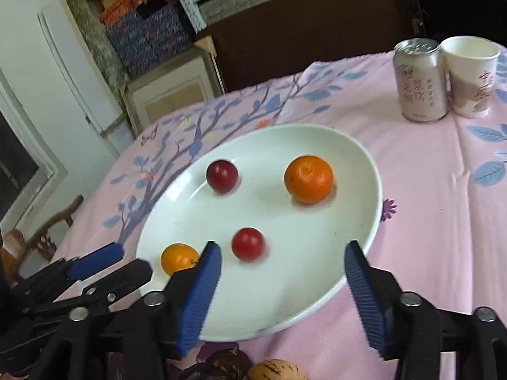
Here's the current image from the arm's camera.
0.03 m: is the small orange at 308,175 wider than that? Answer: Yes.
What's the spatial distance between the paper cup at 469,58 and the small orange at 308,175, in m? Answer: 0.210 m.
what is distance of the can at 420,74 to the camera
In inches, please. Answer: 10.0 in.
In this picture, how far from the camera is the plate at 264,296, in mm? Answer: 204 mm.
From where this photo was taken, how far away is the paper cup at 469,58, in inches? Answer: 8.3 in.
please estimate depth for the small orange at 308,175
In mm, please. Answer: 239 mm.
